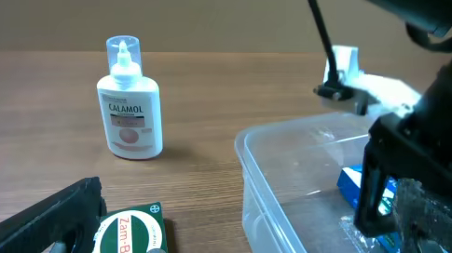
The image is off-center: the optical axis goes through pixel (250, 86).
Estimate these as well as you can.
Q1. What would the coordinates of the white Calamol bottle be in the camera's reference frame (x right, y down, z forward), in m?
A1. (-0.121, 0.026, 0.306)

